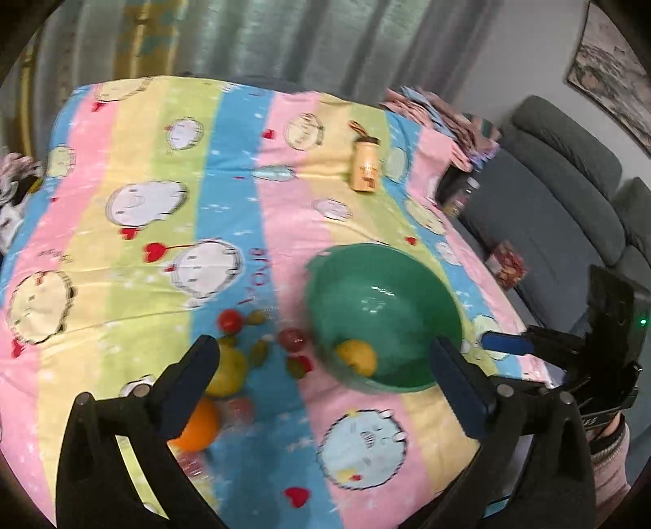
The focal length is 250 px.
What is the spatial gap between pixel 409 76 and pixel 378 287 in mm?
1192

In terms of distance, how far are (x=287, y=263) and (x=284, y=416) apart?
0.740ft

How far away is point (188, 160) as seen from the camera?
0.456 meters

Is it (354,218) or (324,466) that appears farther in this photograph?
(354,218)

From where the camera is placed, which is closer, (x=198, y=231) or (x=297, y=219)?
(x=198, y=231)

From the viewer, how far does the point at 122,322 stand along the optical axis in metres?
0.227

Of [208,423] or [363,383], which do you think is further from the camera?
[363,383]

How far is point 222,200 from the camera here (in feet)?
1.425

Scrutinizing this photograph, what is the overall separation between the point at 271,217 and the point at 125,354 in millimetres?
326

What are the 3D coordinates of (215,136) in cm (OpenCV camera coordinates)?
(-24.2, -28.3, 45.5)

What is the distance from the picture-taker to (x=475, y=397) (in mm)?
63

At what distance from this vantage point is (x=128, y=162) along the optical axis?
0.382 metres

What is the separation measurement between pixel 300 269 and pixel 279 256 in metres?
0.039

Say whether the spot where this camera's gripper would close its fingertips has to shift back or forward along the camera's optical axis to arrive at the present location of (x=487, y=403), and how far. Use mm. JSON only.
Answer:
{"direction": "back", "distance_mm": 73}

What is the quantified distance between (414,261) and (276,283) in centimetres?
20.3

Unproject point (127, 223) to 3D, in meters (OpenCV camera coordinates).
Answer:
(-0.340, -0.073, 0.321)

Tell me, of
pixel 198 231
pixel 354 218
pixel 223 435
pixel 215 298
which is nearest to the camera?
pixel 223 435

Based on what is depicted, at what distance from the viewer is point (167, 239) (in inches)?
13.11

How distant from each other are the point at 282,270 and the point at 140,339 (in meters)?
0.226

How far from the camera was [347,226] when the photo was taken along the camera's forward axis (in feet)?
1.594

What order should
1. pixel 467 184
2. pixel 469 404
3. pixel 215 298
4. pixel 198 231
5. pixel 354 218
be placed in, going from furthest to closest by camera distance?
1. pixel 467 184
2. pixel 354 218
3. pixel 198 231
4. pixel 215 298
5. pixel 469 404

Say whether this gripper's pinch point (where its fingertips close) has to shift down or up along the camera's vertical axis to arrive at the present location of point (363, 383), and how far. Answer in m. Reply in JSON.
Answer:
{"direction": "down", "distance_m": 0.079}

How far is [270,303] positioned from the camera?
0.325 meters

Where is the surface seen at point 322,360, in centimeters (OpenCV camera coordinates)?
(-0.5, 11.2, 28.2)

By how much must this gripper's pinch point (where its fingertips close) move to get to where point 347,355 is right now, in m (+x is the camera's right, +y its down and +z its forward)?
(0.022, 0.060, 0.123)

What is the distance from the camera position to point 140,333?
9.10 inches

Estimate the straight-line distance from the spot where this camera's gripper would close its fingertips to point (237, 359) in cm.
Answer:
13.8
